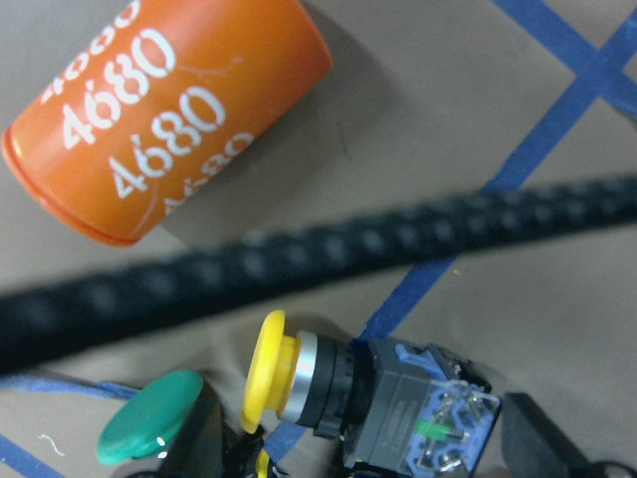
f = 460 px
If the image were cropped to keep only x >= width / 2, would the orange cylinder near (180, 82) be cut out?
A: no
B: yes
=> B
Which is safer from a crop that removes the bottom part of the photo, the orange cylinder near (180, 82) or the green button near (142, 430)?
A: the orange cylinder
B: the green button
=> A
